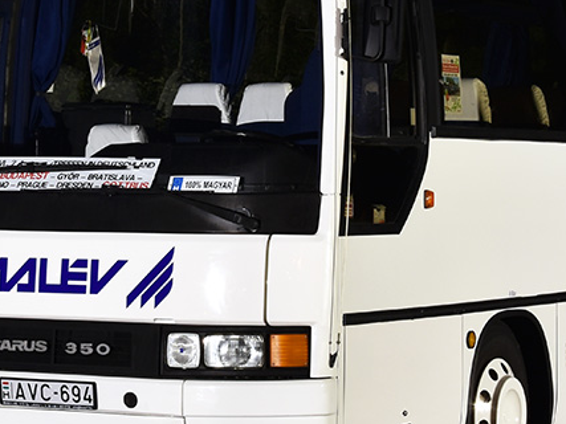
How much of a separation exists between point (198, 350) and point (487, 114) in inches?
99.8

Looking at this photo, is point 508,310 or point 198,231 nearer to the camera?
point 198,231

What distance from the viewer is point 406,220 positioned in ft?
31.5

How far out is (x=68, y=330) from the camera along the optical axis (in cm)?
906

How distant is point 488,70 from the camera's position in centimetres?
1069

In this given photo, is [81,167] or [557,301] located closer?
[81,167]

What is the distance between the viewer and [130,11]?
932 centimetres

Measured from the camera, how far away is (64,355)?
29.7 ft

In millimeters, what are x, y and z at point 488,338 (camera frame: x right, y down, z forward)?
(1082, 667, 10485)

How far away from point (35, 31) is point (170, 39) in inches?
34.7

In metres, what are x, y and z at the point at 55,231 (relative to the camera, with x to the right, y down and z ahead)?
(-1.03, 0.09, 9.09)

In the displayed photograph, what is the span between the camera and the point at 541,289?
10.9 m

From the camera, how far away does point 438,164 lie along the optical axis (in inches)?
391

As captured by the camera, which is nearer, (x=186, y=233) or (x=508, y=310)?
(x=186, y=233)

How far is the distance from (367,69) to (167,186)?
119cm

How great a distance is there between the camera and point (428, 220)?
983 cm

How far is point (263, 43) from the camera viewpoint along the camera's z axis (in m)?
9.17

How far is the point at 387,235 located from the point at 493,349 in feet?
4.65

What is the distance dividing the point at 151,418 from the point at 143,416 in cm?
4

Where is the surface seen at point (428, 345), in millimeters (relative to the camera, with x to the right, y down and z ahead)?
(717, 655, 9806)
